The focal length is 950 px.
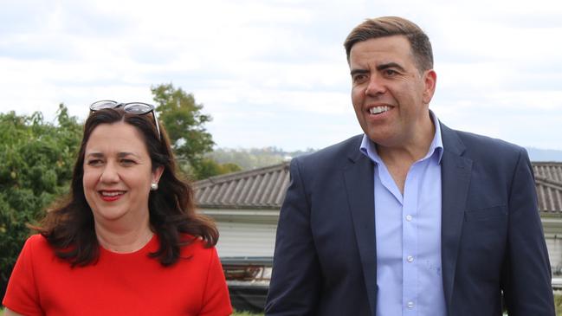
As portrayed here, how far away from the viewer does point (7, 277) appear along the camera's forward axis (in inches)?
547

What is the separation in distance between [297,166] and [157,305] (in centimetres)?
86

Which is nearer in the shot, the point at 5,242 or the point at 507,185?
the point at 507,185

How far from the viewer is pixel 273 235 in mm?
26156

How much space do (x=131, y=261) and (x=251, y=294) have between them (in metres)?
5.56

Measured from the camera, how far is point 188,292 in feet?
12.8

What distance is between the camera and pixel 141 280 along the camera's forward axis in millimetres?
3904

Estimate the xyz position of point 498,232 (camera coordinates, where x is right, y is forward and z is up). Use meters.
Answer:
(0.88, 3.84, -0.30)

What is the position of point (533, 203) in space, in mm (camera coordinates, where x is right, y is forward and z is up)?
(1041, 3902, -185)

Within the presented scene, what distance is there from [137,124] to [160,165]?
0.74 ft

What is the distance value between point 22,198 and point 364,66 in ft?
34.4

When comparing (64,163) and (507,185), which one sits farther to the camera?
(64,163)

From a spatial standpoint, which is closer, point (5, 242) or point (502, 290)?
point (502, 290)

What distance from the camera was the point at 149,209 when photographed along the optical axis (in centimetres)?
416

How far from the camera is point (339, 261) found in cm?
392

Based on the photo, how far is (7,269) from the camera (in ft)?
45.0

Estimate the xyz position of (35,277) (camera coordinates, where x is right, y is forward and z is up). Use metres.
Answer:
(-0.99, 3.83, -0.48)

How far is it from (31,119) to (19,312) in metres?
12.3

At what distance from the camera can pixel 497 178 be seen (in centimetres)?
393

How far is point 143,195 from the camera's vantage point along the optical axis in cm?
395

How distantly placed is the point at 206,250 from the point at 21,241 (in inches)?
392
